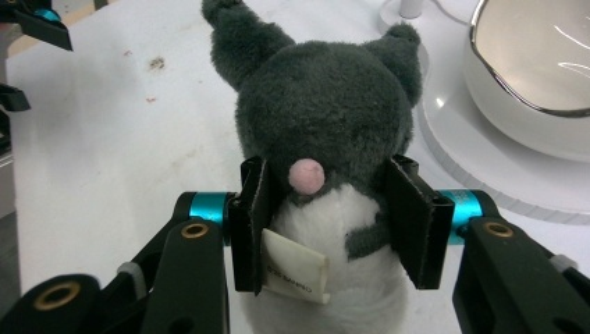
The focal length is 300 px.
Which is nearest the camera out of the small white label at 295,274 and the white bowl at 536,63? small white label
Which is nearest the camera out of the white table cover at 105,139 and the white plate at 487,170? white plate
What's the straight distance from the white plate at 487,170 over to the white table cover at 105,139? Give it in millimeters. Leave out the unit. 323
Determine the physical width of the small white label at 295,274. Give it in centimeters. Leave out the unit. 1.8
